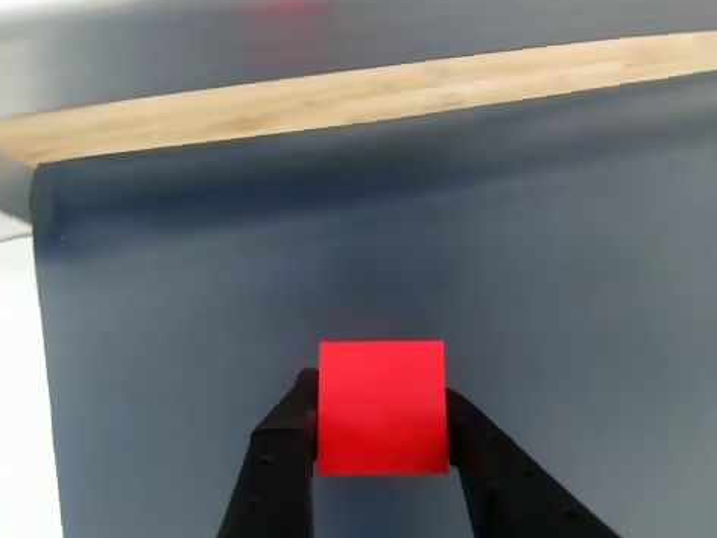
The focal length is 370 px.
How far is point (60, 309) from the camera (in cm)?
14.4
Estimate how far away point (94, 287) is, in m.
0.146
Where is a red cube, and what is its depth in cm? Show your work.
Position in the image: (383, 408)
Edge pixels: (383, 341), (383, 474)
Size in pixels = 474 - 341 = 133 px
Physical size ≈ 3.8 cm
Distance from the camera = focal length * physical size / size in pixels = 370 * 3.8 / 133 = 10.6 cm
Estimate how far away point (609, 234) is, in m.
0.174
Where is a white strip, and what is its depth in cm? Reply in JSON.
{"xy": [22, 435], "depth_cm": 13.5}
